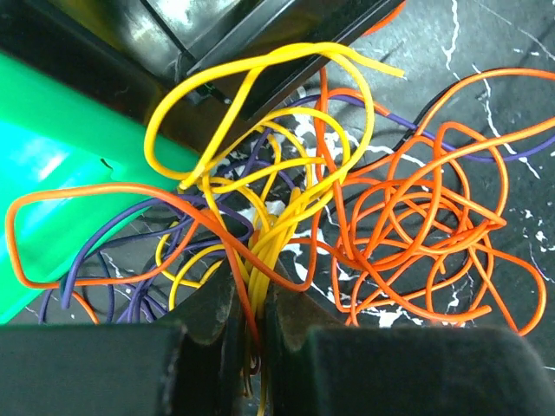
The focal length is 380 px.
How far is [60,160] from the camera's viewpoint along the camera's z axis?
12.6cm

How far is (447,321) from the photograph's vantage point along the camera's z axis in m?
0.165

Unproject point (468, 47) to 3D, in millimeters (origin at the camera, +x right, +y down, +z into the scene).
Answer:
(63, -53, 126)

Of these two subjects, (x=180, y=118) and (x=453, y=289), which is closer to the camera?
(x=180, y=118)

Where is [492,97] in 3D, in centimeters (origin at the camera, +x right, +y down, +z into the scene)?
(7.5, -3.8, 13.3)

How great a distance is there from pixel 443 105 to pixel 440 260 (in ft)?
0.201

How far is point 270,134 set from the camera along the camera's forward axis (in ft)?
0.431

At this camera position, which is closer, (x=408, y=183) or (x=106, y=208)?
(x=106, y=208)

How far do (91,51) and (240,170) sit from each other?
0.262 feet

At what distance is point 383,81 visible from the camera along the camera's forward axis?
0.420 feet

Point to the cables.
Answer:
(385, 217)

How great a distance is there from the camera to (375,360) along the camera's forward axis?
3.2 centimetres

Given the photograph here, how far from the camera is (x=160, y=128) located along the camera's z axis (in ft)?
0.271

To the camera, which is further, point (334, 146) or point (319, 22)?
point (334, 146)

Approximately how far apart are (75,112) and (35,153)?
74 mm

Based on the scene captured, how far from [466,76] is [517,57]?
1.7cm

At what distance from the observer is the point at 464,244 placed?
0.137m

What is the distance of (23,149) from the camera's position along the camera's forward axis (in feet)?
0.405
